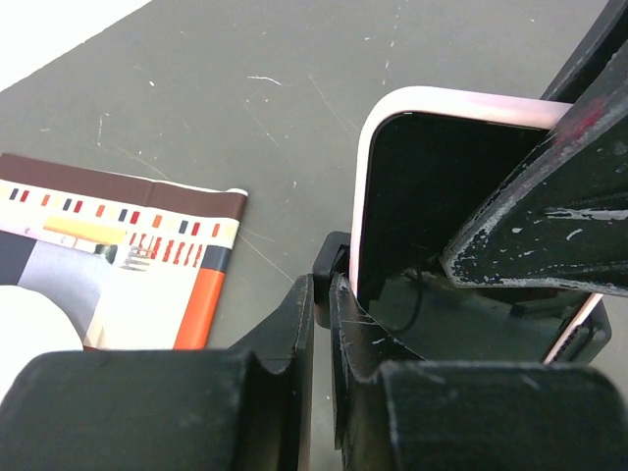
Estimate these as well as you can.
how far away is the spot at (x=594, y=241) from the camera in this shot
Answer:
3.6 inches or so.
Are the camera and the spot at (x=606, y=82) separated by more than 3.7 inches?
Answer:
No.
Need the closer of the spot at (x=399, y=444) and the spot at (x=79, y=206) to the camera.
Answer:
I'd say the spot at (x=399, y=444).
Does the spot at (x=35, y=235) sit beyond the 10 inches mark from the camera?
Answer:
Yes.
